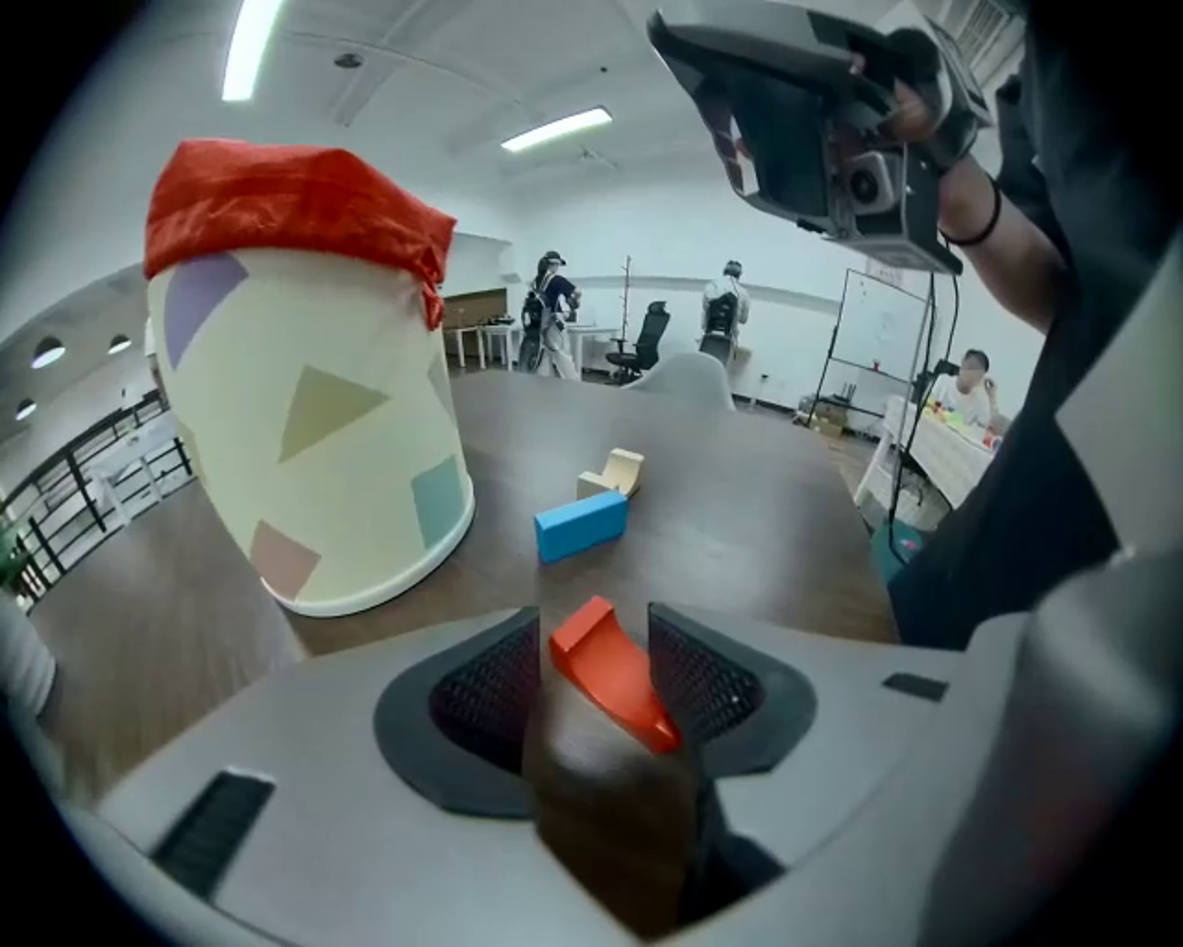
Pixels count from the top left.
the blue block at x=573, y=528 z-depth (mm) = 167
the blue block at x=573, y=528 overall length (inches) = 2.4
